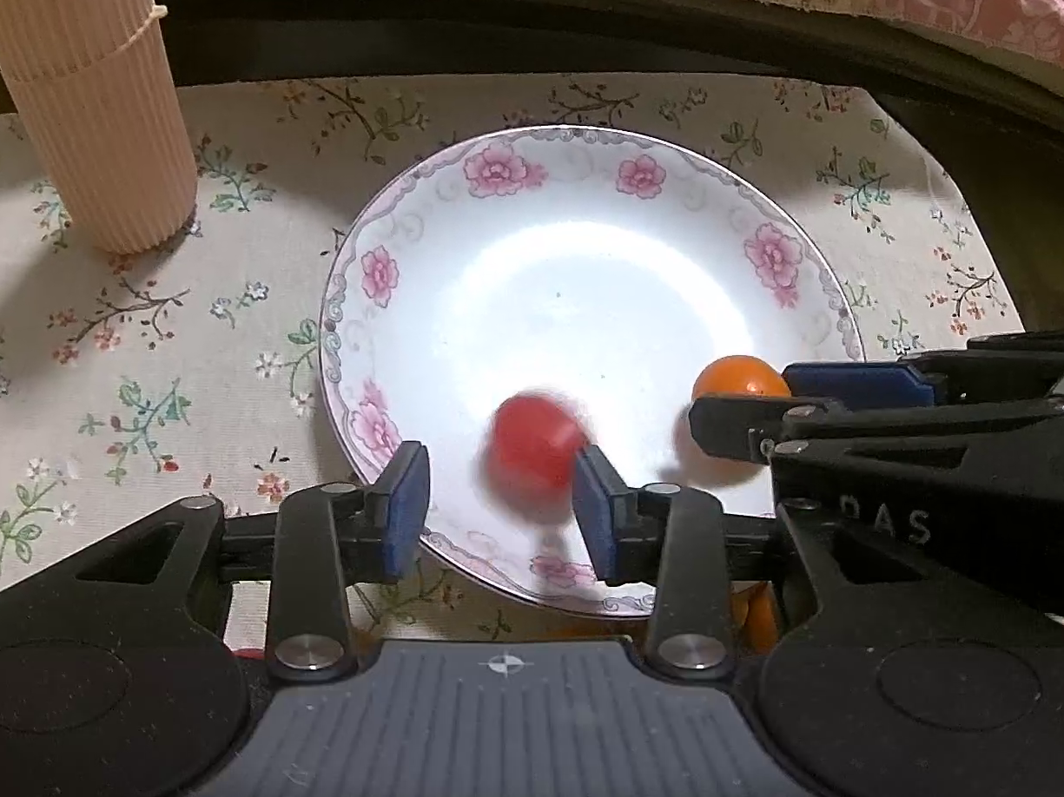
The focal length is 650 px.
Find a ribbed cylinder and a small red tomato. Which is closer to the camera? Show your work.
Ribbed cylinder: pixel (40, 19), depth ≈ 14.1 cm
Small red tomato: pixel (532, 443), depth ≈ 17.6 cm
Compare the depths: 14.1 < 17.6
Closer to the camera: ribbed cylinder
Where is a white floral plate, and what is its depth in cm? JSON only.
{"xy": [585, 266], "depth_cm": 24.7}
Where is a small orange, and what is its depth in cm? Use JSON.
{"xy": [735, 372], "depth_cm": 19.6}
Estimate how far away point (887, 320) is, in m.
0.256
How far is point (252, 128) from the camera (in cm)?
27.8
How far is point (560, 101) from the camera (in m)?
0.281
